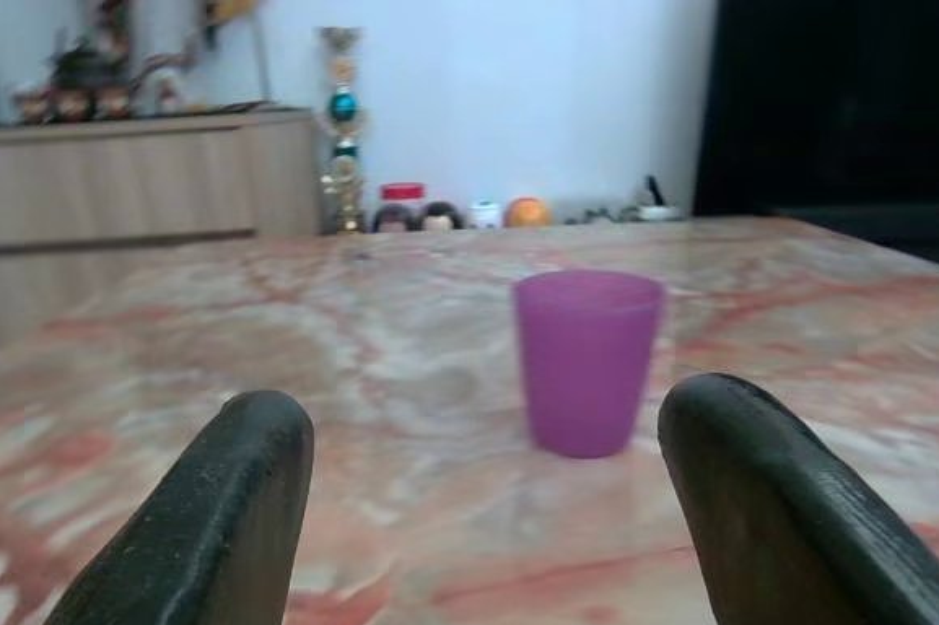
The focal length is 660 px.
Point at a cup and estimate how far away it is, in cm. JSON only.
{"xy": [606, 358], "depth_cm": 30.0}
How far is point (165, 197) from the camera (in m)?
1.015
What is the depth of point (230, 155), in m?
0.992
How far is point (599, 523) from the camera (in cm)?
28.3
